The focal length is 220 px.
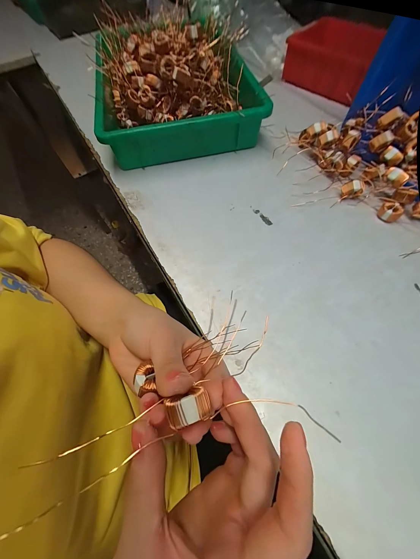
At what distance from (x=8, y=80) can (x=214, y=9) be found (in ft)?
2.763

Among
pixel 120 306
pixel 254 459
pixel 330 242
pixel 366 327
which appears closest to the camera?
pixel 254 459

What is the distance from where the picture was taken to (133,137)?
0.282 m

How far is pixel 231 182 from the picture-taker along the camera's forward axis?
0.320m

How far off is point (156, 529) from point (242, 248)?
0.238 meters

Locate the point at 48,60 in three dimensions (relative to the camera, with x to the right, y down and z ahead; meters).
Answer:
(-0.523, -0.711, 0.704)

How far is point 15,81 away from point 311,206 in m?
1.101

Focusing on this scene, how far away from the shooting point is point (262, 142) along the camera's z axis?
0.337 metres

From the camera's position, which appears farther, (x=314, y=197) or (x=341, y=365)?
(x=314, y=197)

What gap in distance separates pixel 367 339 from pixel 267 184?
23.1cm

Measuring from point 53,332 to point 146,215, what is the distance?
0.182 meters

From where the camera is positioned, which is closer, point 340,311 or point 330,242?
point 340,311

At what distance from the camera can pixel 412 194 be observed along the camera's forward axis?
10.51 inches

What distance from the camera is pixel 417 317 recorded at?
22.3 centimetres

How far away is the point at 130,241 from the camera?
110.4cm

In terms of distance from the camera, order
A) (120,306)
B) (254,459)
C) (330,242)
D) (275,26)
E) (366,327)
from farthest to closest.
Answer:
(275,26) > (330,242) > (366,327) > (120,306) > (254,459)

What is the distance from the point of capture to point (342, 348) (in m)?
0.212

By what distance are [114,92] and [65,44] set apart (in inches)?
16.97

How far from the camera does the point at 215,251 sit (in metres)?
0.271

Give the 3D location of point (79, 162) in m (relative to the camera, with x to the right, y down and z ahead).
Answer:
(-0.520, -0.466, 0.865)

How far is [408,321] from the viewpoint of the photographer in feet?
0.729

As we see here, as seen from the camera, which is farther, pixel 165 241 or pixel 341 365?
pixel 165 241

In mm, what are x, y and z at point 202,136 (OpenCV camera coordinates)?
(-11, -200, 302)
